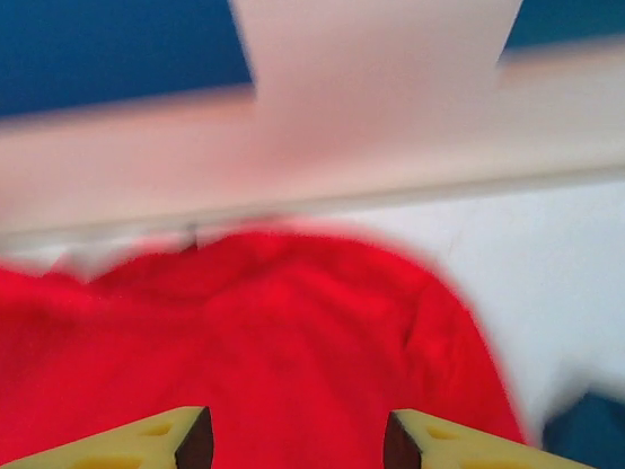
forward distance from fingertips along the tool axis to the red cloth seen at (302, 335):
18.1 cm.
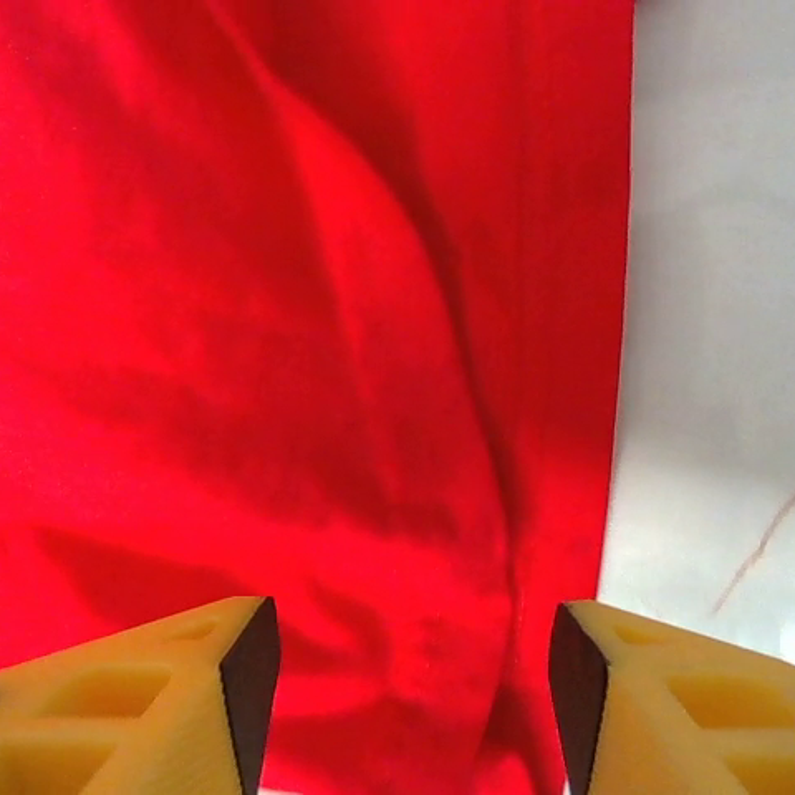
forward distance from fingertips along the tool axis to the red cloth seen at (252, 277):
5.7 cm.
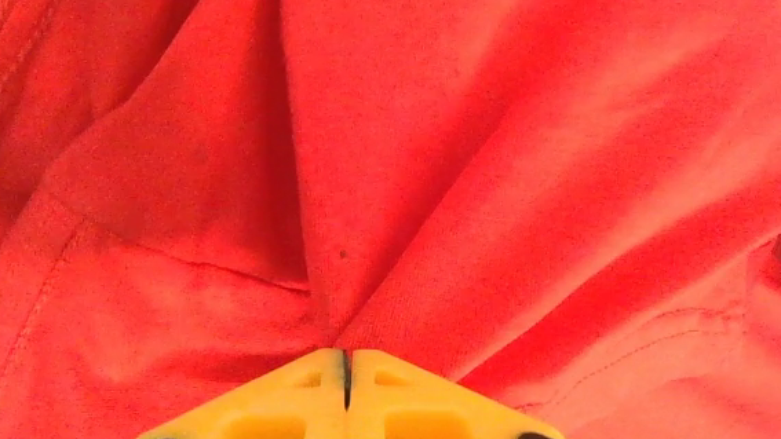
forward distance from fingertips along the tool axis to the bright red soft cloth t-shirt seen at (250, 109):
4.6 cm.
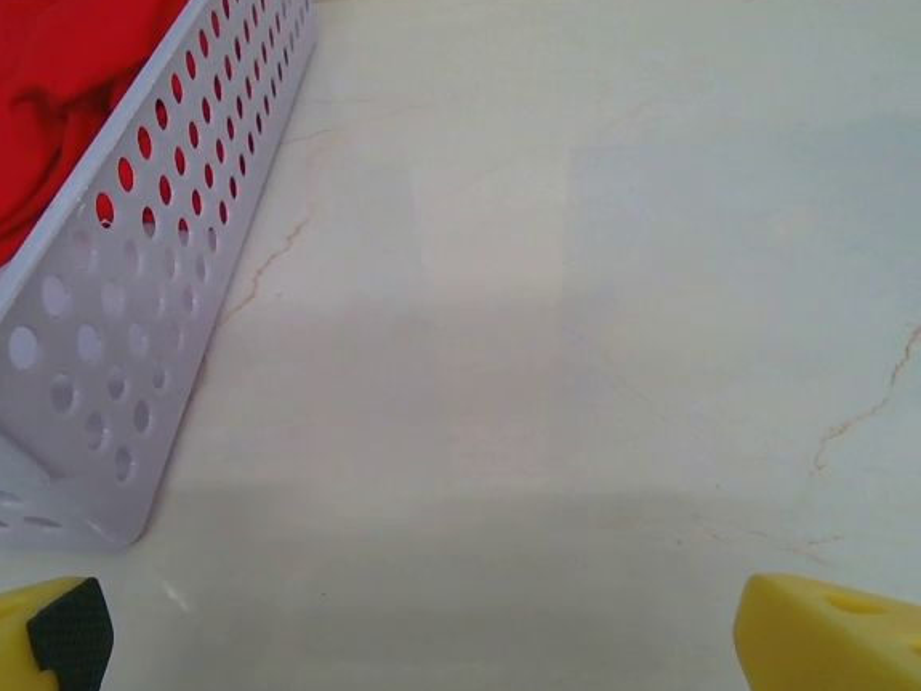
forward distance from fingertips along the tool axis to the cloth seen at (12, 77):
18.1 cm.
